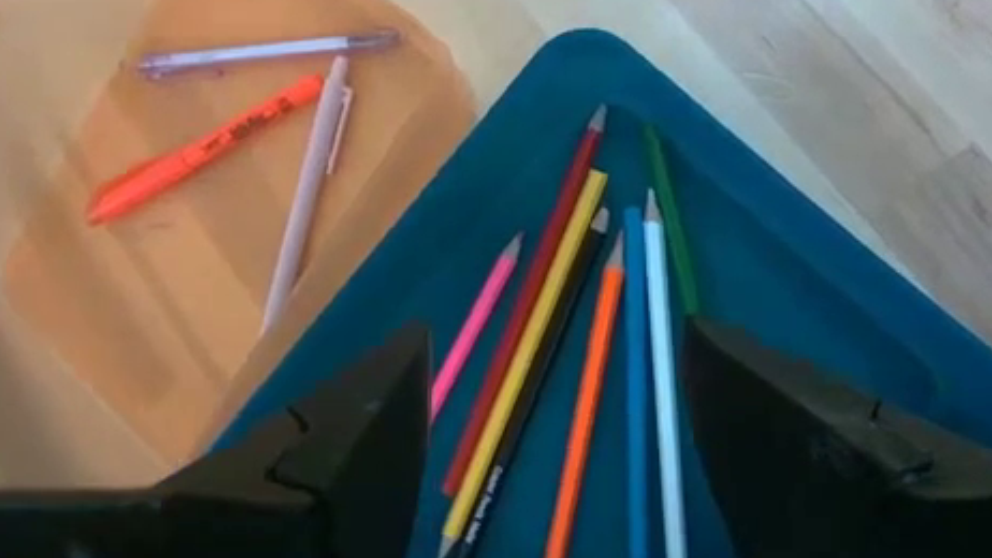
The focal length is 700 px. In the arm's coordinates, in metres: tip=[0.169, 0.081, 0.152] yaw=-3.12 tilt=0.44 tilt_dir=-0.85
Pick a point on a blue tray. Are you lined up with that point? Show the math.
Blue tray: pixel (795, 282)
Going straight down, the gripper lands at: (639, 259)
Offset right in the image ≈ 0.057 m
Offset up in the image ≈ -0.007 m
Image right, in the arm's axes = (cos(yaw), sin(yaw)) = (cos(-3.12), sin(-3.12)) = (-1.000, -0.022)
Image up, in the arm's axes = (-sin(yaw), cos(yaw)) = (0.022, -1.000)
Move = offset right × image right + offset up × image up = 0.057 × (-1.000, -0.022) + (-0.007) × (0.022, -1.000) = (-0.057, 0.006) m
Target = tip + move = (0.169, 0.081) + (-0.057, 0.006) = (0.112, 0.087) m
Length of the move = √((-0.057)² + 0.006²) = 0.057 m
Lined up (within 0.02 m)? 0.057 ≥ 0.02, so no
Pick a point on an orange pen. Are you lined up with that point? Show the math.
Orange pen: pixel (159, 172)
Going straight down, the gripper lands at: (639, 259)
Offset right in the image ≈ -0.220 m
Offset up in the image ≈ 0.035 m
Image right, in the arm's axes = (cos(yaw), sin(yaw)) = (cos(-3.12), sin(-3.12)) = (-1.000, -0.022)
Image up, in the arm's axes = (-sin(yaw), cos(yaw)) = (0.022, -1.000)
Move = offset right × image right + offset up × image up = -0.220 × (-1.000, -0.022) + 0.035 × (0.022, -1.000) = (0.221, -0.030) m
Target = tip + move = (0.169, 0.081) + (0.221, -0.030) = (0.390, 0.051) m
Length of the move = √(0.221² + (-0.030)²) = 0.223 m
Lined up (within 0.02 m)? 0.223 ≥ 0.02, so no
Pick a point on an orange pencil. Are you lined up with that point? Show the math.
Orange pencil: pixel (604, 316)
Going straight down, the gripper lands at: (639, 259)
Offset right in the image ≈ -0.012 m
Offset up in the image ≈ -0.022 m
Image right, in the arm's axes = (cos(yaw), sin(yaw)) = (cos(-3.12), sin(-3.12)) = (-1.000, -0.022)
Image up, in the arm's axes = (-sin(yaw), cos(yaw)) = (0.022, -1.000)
Move = offset right × image right + offset up × image up = -0.012 × (-1.000, -0.022) + (-0.022) × (0.022, -1.000) = (0.012, 0.022) m
Target = tip + move = (0.169, 0.081) + (0.012, 0.022) = (0.181, 0.103) m
Length of the move = √(0.012² + 0.022²) = 0.025 m
Lined up (within 0.02 m)? 0.025 ≥ 0.02, so no
